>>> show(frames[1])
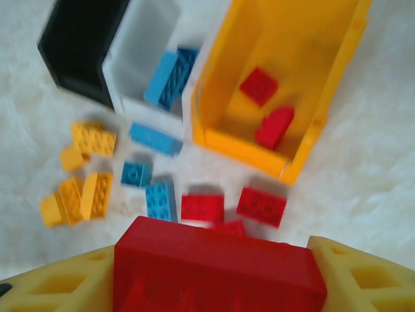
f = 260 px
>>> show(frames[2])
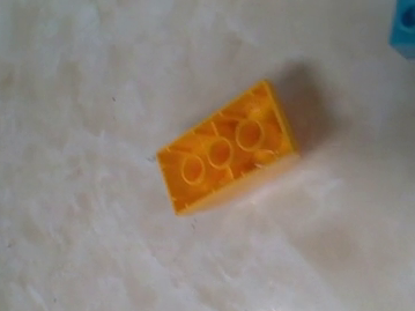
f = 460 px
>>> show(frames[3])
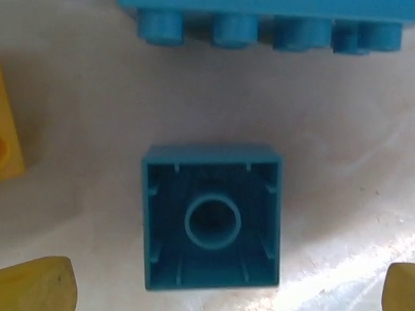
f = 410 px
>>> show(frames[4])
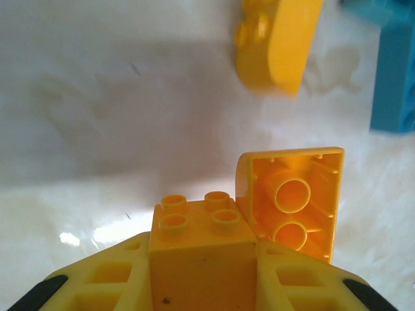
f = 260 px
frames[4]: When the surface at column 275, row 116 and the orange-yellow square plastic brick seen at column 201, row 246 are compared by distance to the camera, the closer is the orange-yellow square plastic brick seen at column 201, row 246.
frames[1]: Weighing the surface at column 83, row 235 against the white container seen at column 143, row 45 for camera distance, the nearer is the white container seen at column 143, row 45.
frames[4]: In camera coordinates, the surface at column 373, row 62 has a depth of 15 cm.
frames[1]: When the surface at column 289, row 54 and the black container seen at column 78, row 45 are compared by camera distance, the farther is the black container seen at column 78, row 45.
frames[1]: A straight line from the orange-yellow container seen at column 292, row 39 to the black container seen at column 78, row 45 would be 29 cm long.
